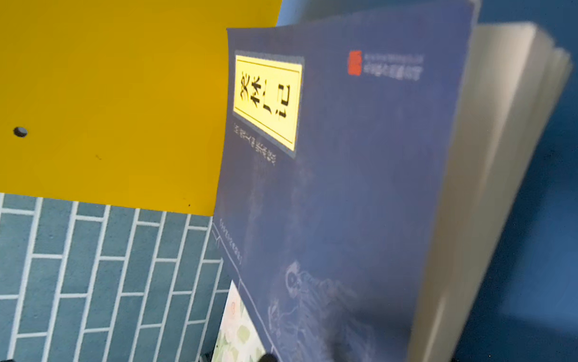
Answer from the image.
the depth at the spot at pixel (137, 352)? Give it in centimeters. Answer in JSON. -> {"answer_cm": 66.4}
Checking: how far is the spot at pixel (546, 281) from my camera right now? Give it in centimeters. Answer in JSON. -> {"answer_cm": 7.1}
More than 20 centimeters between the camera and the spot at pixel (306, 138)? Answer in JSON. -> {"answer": false}
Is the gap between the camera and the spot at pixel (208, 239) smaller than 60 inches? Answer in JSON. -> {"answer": true}
